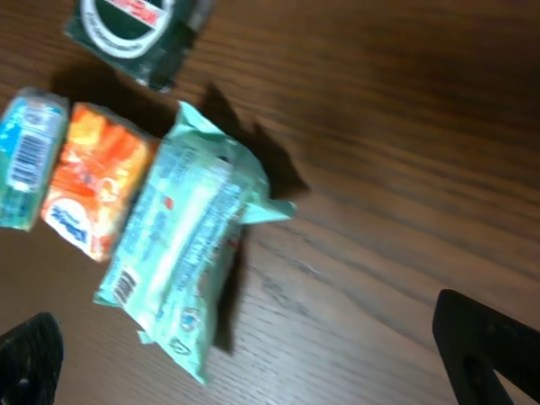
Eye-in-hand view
- If you cut the photo vertically between the packet at pixel (28, 135) and the mint wipes pack at pixel (203, 197), would the mint wipes pack at pixel (203, 197) be on the left-hand piece?
A. yes
B. no
- B. no
- Going sideways from the left border of the picture to the mint wipes pack at pixel (203, 197), would the path cross the packet at pixel (28, 135)'s horizontal position?
A. no
B. yes
- B. yes
